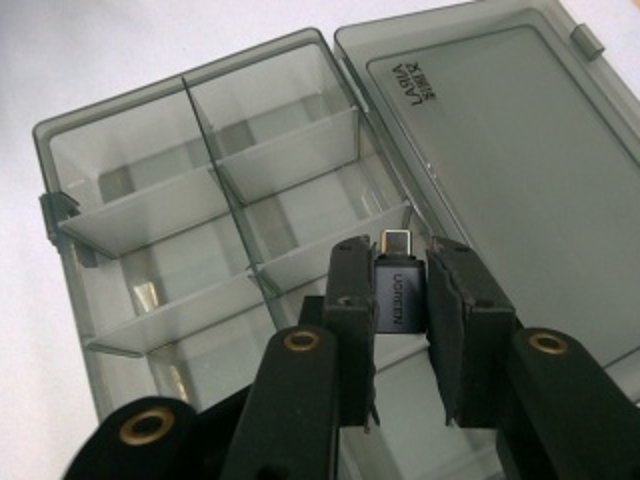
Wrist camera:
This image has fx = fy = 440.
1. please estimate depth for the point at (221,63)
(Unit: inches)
8 in
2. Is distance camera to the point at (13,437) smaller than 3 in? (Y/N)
N
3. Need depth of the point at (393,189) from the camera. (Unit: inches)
8 in
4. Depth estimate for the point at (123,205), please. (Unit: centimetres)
18 cm
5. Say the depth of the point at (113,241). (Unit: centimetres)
20 cm
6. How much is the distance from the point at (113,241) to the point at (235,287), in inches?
3 in
